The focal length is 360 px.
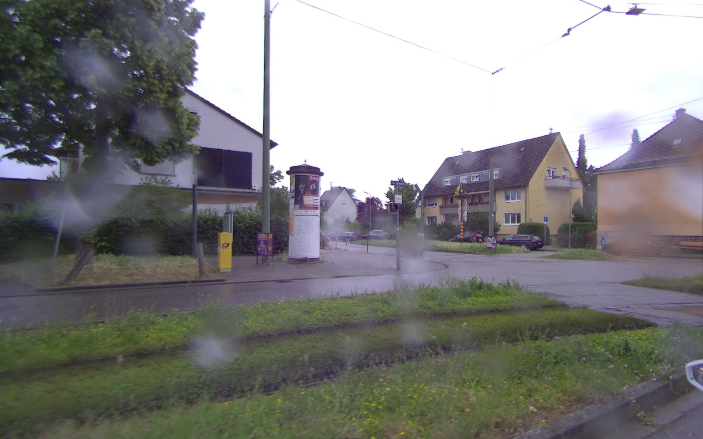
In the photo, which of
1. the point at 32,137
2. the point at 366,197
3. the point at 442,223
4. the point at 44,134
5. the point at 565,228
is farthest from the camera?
the point at 366,197

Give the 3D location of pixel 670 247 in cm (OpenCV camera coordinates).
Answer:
(2469, 191, 2813)

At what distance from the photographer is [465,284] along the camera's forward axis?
7573mm

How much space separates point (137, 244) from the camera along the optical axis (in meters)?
16.4

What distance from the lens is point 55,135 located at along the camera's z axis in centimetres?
1406

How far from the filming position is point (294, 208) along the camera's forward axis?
15.5m

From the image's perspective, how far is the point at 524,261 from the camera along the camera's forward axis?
17.4 metres

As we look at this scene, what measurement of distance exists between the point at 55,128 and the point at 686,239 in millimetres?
38647

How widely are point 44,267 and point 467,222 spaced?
3921 cm

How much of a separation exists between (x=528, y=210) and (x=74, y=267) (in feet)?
142

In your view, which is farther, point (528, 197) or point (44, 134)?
point (528, 197)

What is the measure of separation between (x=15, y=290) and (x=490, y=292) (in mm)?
10784

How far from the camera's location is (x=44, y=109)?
477 inches

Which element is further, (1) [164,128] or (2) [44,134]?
(2) [44,134]

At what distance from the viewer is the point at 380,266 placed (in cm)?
1489

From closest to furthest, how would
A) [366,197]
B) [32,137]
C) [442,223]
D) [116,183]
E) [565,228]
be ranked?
[32,137]
[116,183]
[565,228]
[442,223]
[366,197]

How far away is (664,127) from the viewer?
99.7 feet

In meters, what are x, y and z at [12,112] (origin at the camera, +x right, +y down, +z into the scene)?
(-10.73, -3.33, 11.32)

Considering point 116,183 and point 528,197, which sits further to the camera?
point 528,197

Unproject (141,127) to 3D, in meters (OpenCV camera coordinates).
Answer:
(-6.79, -2.90, 11.50)

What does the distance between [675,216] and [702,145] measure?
17.8 ft

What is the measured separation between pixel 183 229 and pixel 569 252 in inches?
828

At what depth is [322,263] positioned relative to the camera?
48.3 feet
